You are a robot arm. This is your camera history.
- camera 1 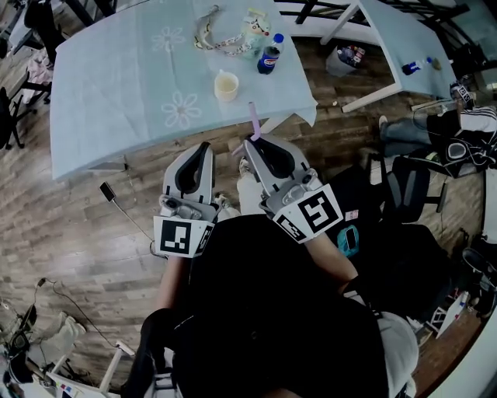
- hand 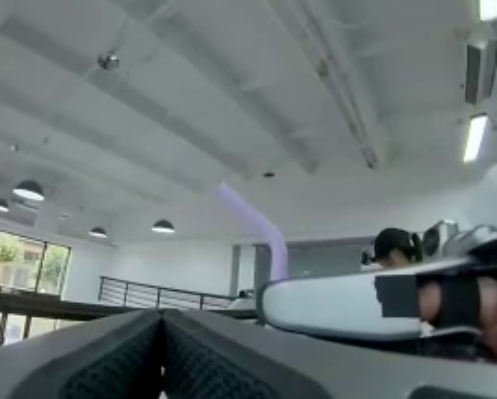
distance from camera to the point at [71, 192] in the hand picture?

6.31 m

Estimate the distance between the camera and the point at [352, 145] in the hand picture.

5.13 m

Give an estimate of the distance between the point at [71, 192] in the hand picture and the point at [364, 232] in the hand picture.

6.96 m

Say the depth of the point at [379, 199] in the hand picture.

5.65 m

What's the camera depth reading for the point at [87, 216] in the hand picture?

7.05 m

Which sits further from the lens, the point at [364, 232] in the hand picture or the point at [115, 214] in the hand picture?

the point at [115, 214] in the hand picture

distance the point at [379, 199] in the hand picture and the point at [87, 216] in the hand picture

7.27 m

